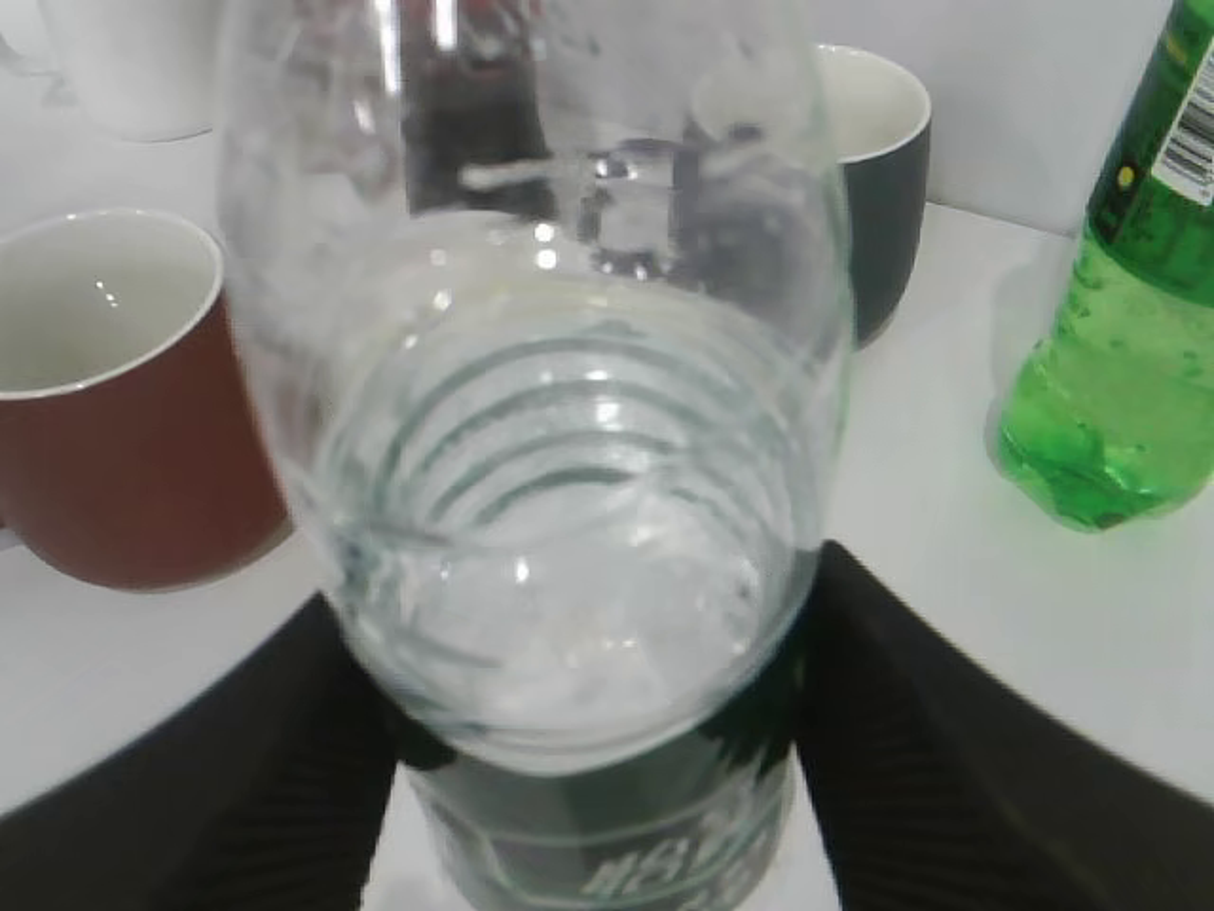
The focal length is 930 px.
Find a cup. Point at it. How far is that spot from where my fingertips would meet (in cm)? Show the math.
Where the fingertips would meet: at (602, 616), depth ≈ 12.1 cm
Cup: at (137, 483), depth ≈ 21.1 cm
Ahead = object depth - fingertip depth = 21.1 - 12.1 = 9.0 cm
Right of the fingertips ≈ -10.5 cm
Down from the fingertips ≈ -1.2 cm
Distance = sqrt(ahead^2 + right^2 + down^2) = sqrt(9.0^2 + (-10.5)^2 + (-1.2)^2) = 13.9 cm
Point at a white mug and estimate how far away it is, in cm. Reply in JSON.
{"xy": [137, 57], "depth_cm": 39.6}
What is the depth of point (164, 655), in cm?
23.6
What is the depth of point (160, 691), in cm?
22.9
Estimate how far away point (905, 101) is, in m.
0.300
